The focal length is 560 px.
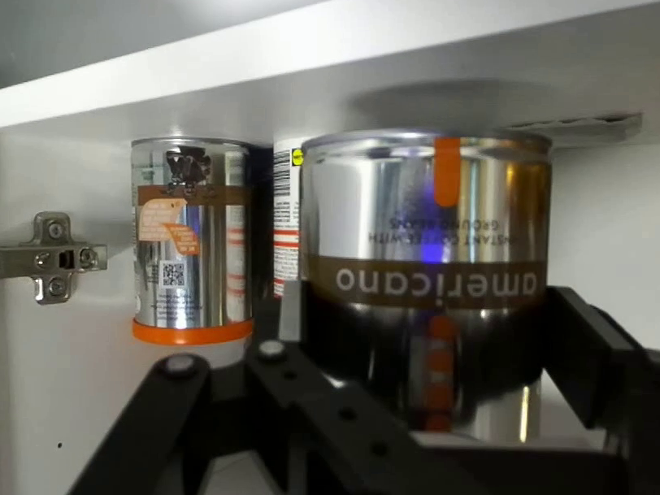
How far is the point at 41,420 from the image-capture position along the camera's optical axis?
1.001 feet

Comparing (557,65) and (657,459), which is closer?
(657,459)

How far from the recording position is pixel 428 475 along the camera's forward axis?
0.08 m

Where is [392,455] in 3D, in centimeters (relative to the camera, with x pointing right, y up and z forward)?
(0.9, -3.2, 8.5)

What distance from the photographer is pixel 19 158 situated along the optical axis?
0.948 feet

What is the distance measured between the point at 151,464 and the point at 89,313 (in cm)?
26.6

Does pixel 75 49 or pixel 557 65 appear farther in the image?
pixel 75 49

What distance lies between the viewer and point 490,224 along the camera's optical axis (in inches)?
5.61

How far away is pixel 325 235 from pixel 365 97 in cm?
7.4

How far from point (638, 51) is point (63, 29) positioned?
723 millimetres

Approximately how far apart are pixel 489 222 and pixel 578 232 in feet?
0.85

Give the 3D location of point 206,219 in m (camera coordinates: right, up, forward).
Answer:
(-0.071, 0.016, 0.314)

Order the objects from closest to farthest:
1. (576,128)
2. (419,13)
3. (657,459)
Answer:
(657,459)
(419,13)
(576,128)

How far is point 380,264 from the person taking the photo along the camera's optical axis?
0.14 meters

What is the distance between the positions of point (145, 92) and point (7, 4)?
0.74 metres

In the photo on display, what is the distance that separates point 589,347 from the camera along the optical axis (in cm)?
14.1

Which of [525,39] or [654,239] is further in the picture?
[654,239]

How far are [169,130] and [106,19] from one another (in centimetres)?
45.5

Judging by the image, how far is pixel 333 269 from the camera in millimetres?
151

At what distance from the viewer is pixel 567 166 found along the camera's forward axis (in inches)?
14.69

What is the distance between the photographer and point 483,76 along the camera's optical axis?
0.18 metres

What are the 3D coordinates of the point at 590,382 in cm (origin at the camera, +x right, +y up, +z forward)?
(6.4, -3.3, 14.1)

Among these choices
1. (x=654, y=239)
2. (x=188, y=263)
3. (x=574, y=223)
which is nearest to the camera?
(x=188, y=263)
